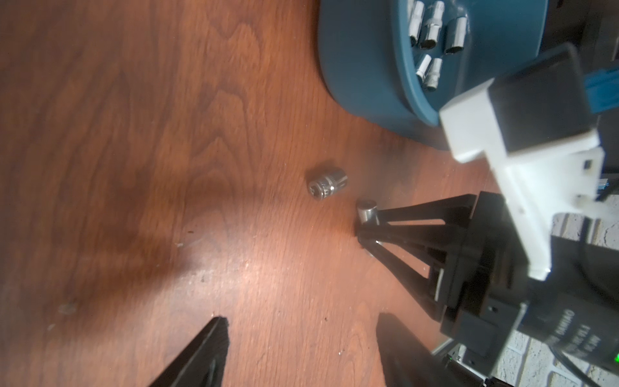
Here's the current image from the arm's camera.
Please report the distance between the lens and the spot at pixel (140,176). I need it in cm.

9.7 cm

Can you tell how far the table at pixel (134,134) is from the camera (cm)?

9.3 cm

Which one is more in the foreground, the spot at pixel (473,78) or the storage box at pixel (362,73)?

The storage box at pixel (362,73)

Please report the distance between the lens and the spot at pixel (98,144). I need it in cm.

8.7 cm

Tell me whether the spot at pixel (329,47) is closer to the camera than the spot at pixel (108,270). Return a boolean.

False

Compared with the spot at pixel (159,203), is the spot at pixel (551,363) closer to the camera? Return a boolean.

False

